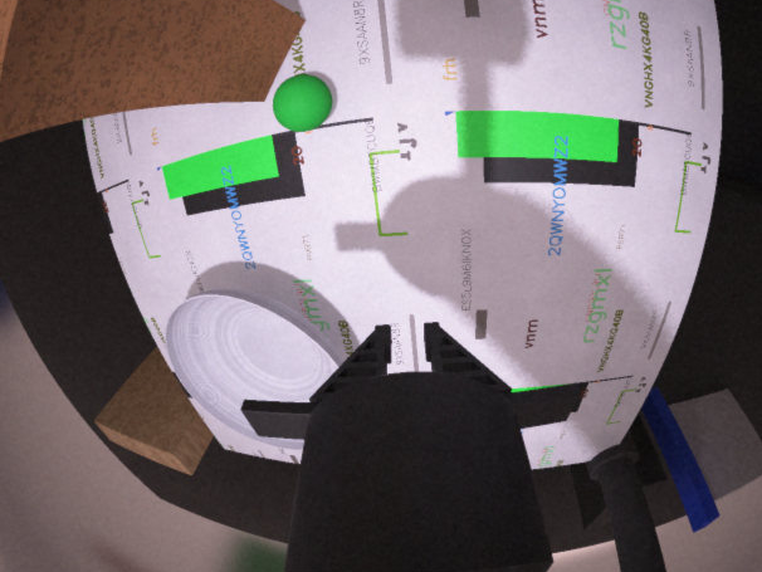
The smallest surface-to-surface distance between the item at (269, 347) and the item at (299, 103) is 0.130 m.
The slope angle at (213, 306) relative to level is 41°.
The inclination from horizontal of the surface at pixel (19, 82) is 90°.
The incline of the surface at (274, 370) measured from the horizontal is 1°.
